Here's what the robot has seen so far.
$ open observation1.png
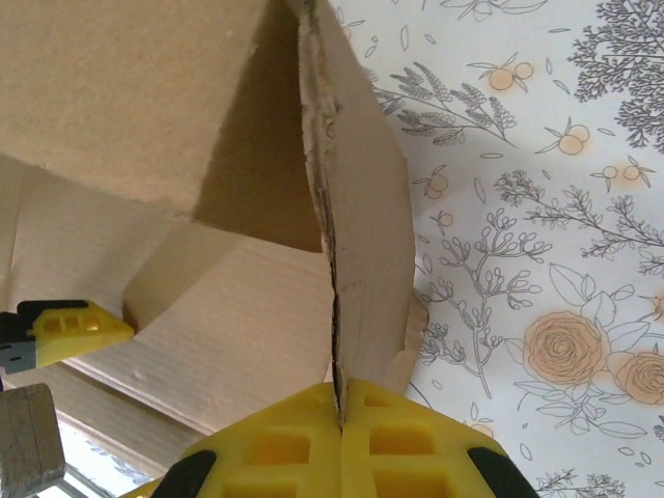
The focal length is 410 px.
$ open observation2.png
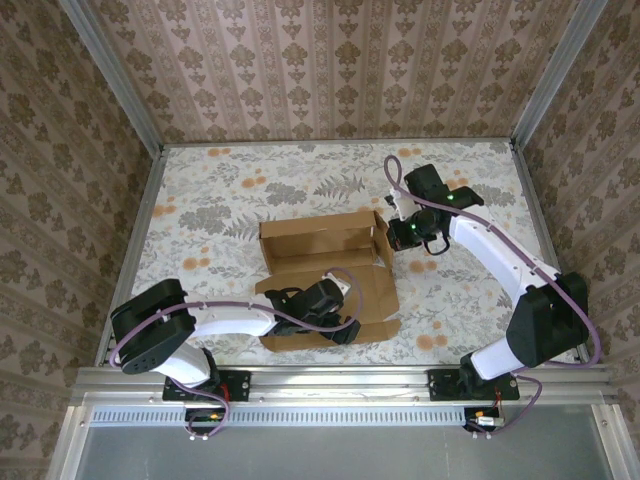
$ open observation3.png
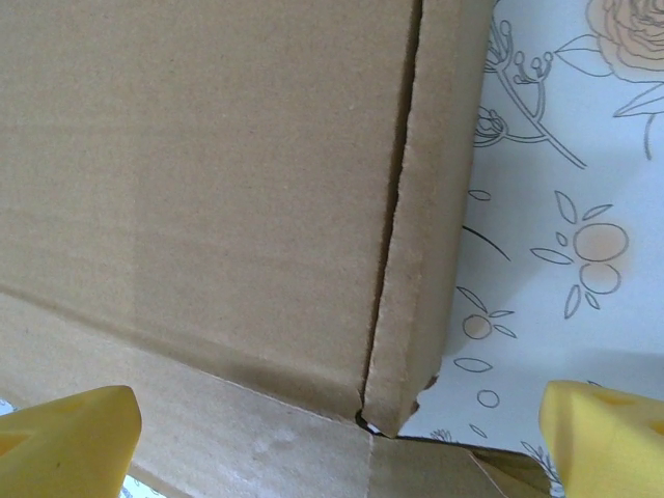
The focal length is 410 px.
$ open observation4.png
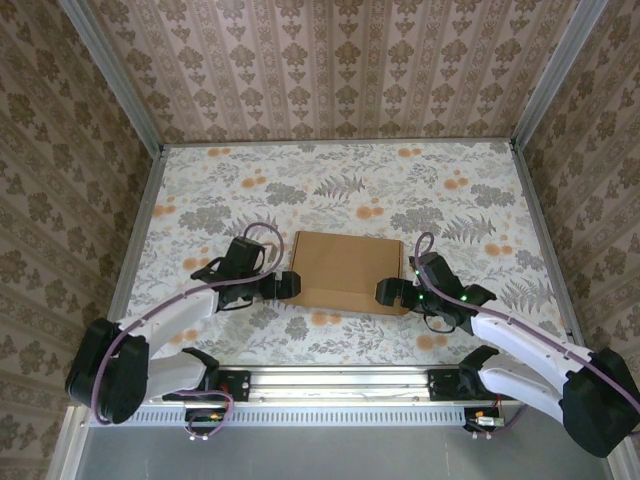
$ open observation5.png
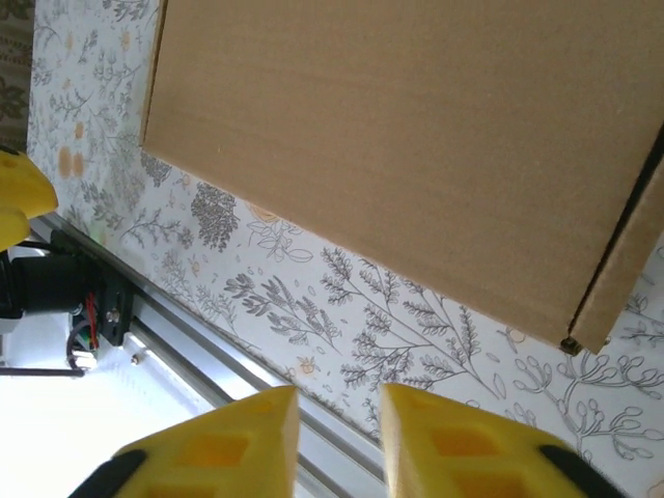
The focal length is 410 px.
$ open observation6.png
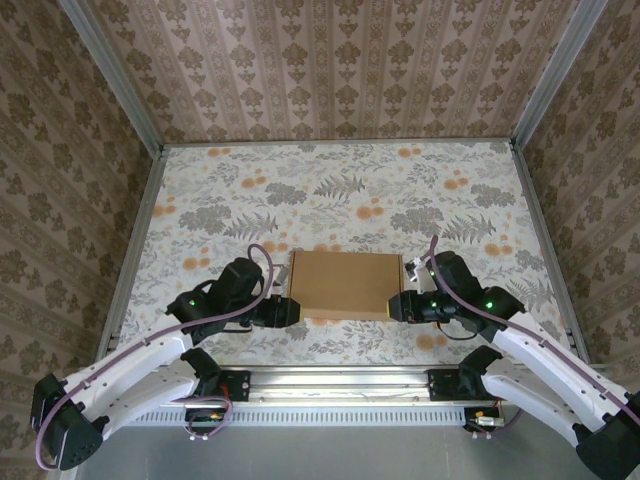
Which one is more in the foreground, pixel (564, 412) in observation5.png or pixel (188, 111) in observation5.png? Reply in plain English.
That would be pixel (564, 412) in observation5.png.

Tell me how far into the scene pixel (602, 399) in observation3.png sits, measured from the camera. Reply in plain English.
Pixel (602, 399) in observation3.png sits about 7.9 centimeters away.

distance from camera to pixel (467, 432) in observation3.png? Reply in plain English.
That's 13.0 centimeters.

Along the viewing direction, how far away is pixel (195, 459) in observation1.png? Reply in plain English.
Depth: 6.1 centimeters.

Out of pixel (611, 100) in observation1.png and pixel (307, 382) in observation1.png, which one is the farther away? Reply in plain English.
pixel (307, 382) in observation1.png

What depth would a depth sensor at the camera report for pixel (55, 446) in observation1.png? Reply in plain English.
16.3 centimeters from the camera.

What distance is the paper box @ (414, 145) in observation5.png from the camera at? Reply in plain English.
Somewhere near 15.1 centimeters.

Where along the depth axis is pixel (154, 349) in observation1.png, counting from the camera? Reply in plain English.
It's 28.2 centimeters away.

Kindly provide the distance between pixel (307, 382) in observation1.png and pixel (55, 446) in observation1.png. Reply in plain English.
I get 13.1 centimeters.

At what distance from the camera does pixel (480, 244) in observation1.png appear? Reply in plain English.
Depth: 21.6 centimeters.

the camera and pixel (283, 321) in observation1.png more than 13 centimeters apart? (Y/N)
Y

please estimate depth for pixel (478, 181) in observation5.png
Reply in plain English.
The depth is 13.7 centimeters.

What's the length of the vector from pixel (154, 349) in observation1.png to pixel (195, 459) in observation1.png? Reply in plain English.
I'd say 24.9 centimeters.

